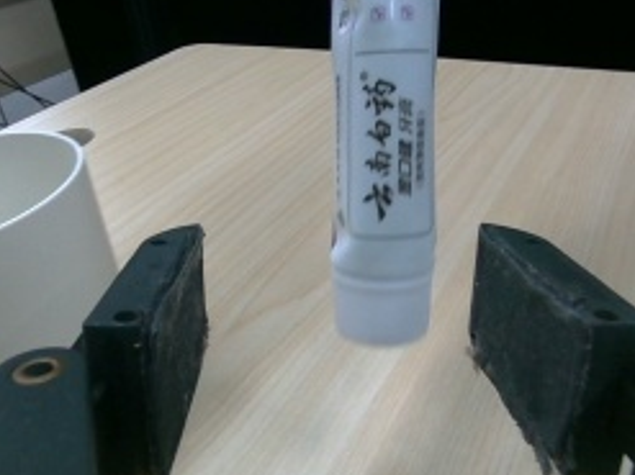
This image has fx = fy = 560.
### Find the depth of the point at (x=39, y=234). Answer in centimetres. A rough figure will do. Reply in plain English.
The distance between the lens and the point at (x=39, y=234) is 14 cm.

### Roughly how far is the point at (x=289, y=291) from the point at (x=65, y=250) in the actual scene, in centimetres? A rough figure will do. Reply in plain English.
The point at (x=65, y=250) lies at a distance from the point at (x=289, y=291) of about 12 cm.

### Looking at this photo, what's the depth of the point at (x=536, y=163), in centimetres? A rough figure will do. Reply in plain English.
The camera sees the point at (x=536, y=163) at a depth of 33 cm.

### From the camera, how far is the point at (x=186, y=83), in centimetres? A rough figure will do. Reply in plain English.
The point at (x=186, y=83) appears at a camera distance of 51 cm.

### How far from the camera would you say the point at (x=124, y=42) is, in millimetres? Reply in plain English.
The range from the camera to the point at (x=124, y=42) is 1426 mm.

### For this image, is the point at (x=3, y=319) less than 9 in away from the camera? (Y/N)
Y

